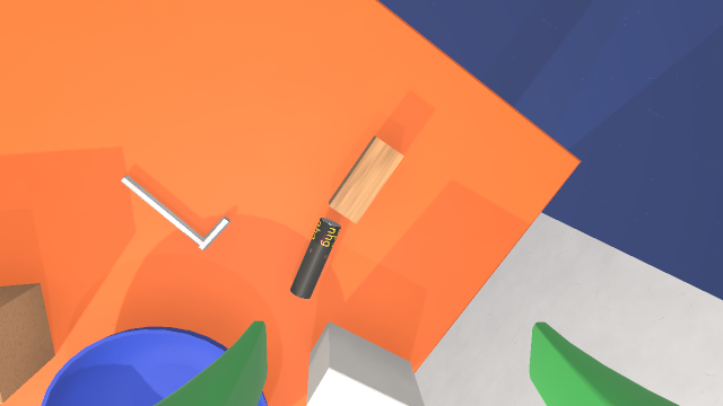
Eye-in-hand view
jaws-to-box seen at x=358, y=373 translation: 1.2 centimeters to the left, then 13.1 centimeters down, then 20.5 centimeters forward.
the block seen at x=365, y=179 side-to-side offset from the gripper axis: 0.6 centimeters to the left.
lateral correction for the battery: 4.6 centimeters to the left.
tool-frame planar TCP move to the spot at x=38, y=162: 25.7 centimeters to the left, then 1.8 centimeters up.
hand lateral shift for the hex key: 15.7 centimeters to the left.
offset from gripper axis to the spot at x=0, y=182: 28.7 centimeters to the left, then 0.4 centimeters up.
